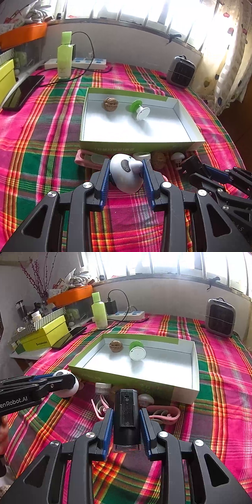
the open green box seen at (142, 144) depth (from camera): 7 in
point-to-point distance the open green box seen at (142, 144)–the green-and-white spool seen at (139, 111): 3 in
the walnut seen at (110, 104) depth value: 9 in
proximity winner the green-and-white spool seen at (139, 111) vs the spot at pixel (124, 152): the spot at pixel (124, 152)
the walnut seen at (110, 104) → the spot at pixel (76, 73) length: 9 in
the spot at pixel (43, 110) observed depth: 9 in
